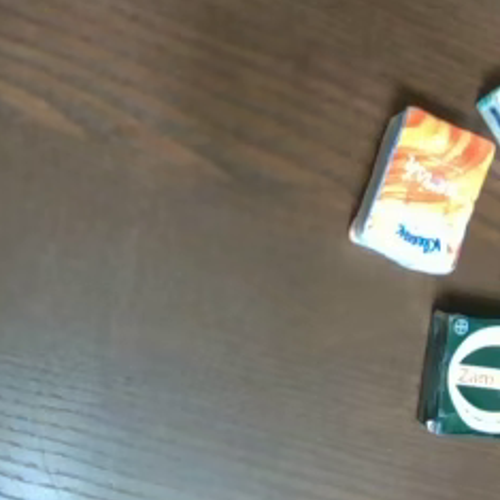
- grip width for the orange packet at (409, 226): 0.055 m
